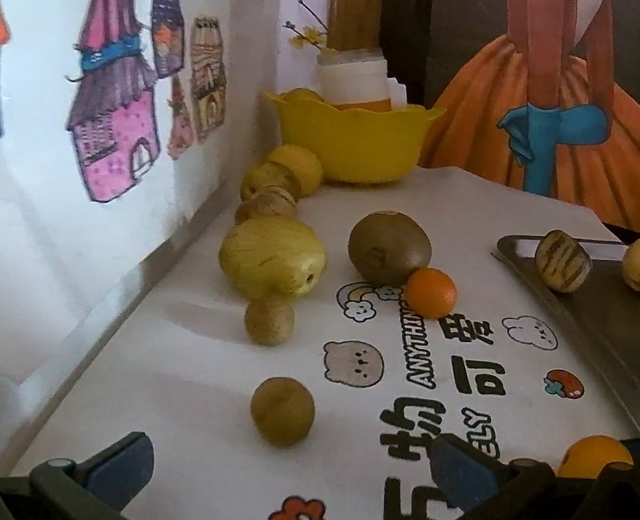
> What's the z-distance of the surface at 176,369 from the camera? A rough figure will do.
~20 cm
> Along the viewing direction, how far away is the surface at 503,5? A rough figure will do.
~70 cm
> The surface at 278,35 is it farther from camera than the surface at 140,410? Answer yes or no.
Yes
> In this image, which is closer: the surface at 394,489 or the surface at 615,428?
The surface at 394,489
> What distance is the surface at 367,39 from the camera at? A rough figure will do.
~58 cm
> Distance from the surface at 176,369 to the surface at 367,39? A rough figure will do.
~55 cm
